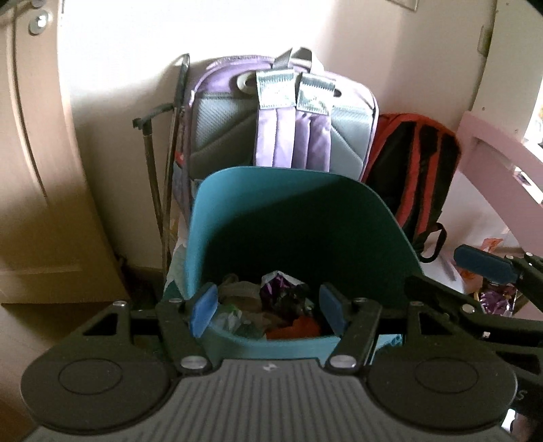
The point at (295, 213) has a depth from the camera of thirty-six centimetres.
The point at (300, 220) has a depth from the camera of thirty-seven centimetres.
The point at (306, 115) has a depth from the camera of thirty-one centimetres.
The point at (319, 228) has a depth from the camera of thirty-seven centimetres.
The point at (170, 249) has a depth from the camera of sixty-four centimetres.
The point at (74, 167) has a depth from the camera of forty-four centimetres.
The distance from the camera to the point at (352, 106) is thirty-two centimetres.
distance from the point at (319, 228) to the point at (352, 106) is roughly nineteen centimetres
